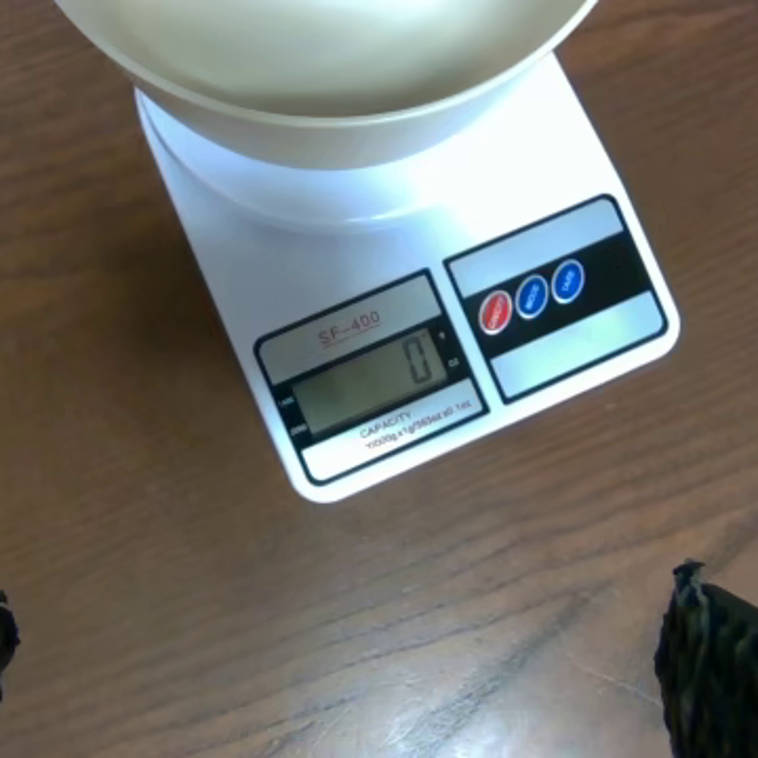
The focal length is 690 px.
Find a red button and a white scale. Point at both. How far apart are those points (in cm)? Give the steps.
Red button: pixel (495, 308), depth ≈ 24.1 cm
White scale: pixel (441, 287), depth ≈ 24.0 cm
Gap across the image ≈ 2.1 cm
Depth gap = 24.1 − 24.0 = 0.1 cm
Straight-line distance = √(gap across the image² + depth gap²) = √(2.1² + 0.1²) = 2.1 cm
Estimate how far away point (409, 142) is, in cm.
18.0
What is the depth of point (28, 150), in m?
0.27
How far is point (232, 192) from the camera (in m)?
0.23
